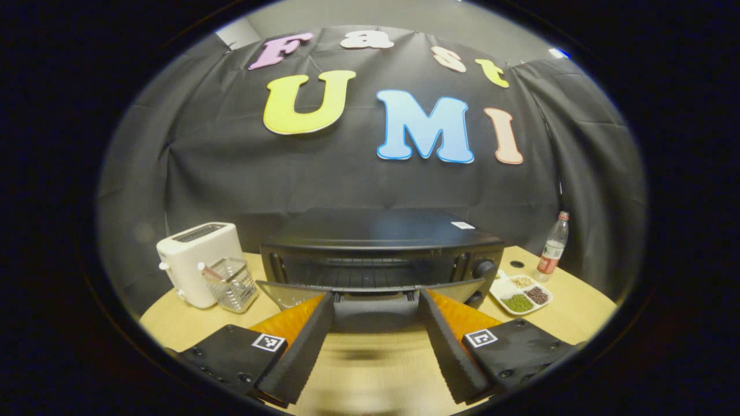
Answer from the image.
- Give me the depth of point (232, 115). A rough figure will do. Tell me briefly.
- Looking through the camera, point (232, 115) is about 477 millimetres away.
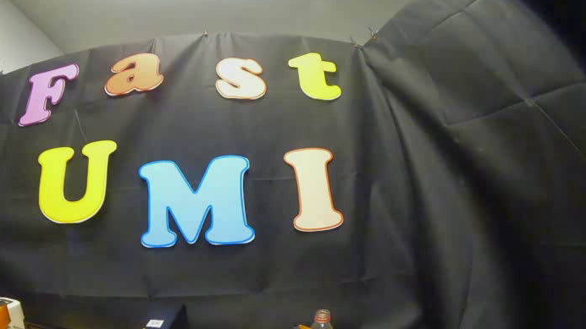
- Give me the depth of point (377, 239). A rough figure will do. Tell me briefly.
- Looking through the camera, point (377, 239) is about 889 millimetres away.
